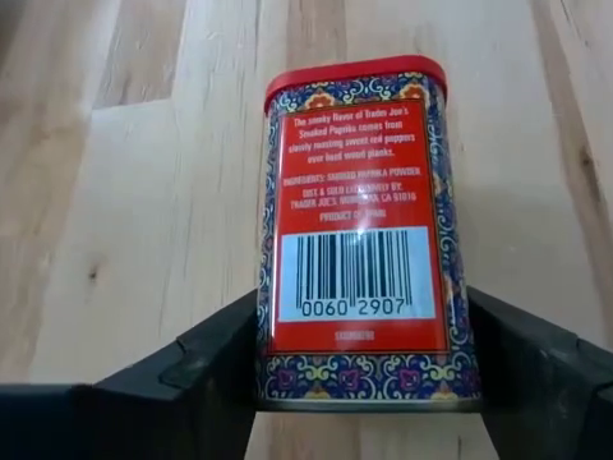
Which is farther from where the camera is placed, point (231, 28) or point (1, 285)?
point (231, 28)

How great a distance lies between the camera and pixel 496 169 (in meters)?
0.154

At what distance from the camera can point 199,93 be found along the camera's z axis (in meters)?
0.203

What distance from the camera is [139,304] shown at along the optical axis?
0.550 feet

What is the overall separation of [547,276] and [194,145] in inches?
6.06

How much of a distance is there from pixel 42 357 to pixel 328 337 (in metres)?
0.146

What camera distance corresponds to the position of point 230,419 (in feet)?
0.240

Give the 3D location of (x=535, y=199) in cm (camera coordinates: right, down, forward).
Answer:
(8.3, -1.1, 14.6)

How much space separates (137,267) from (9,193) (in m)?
0.090

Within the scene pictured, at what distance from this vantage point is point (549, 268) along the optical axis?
13.7 cm

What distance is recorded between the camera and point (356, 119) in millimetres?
95

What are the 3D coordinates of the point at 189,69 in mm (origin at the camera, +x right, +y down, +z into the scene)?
(-59, -81, 211)

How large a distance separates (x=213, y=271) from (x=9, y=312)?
0.095 m

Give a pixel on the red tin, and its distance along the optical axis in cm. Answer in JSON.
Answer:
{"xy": [363, 237], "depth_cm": 8.5}

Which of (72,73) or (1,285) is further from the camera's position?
(72,73)

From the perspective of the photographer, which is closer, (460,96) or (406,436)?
(406,436)

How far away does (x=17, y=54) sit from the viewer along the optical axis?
0.249 meters

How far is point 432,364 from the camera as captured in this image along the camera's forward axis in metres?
0.074
